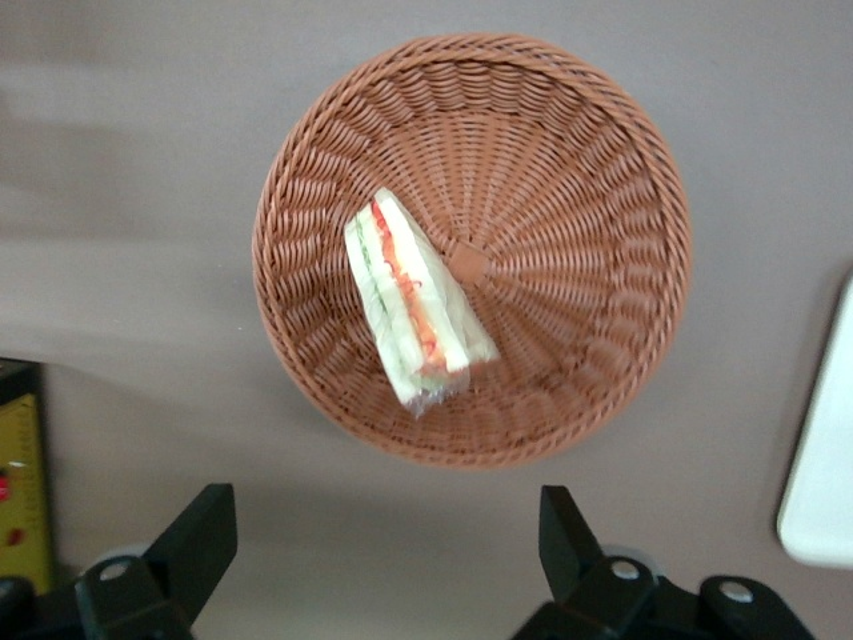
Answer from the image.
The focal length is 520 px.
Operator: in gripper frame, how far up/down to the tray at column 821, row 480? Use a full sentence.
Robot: In the gripper frame, the vertical correction needed to align with the tray at column 821, row 480 is 0.120 metres down.
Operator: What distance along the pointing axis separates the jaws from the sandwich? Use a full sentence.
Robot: Along where the gripper points, the separation between its tips and the sandwich is 0.150 metres.
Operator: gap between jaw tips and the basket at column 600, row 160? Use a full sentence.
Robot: Distance from the claw tips to the basket is estimated at 0.281 metres.
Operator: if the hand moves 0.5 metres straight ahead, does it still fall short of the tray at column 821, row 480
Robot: no
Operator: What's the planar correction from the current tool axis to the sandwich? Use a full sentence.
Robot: To aim the arm at the sandwich, jog it 0.004 metres to the right and 0.036 metres up.
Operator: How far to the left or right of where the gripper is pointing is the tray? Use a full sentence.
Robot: The left/right gap between the gripper fingers and the tray measures 0.343 metres to the right.
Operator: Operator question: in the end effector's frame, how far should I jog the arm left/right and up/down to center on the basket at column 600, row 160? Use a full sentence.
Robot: Aligning the claw with the basket at column 600, row 160 in gripper coordinates takes 0.129 metres to the right and 0.132 metres up.
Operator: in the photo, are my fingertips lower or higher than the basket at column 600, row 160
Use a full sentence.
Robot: The fingertips are lower in the photo.
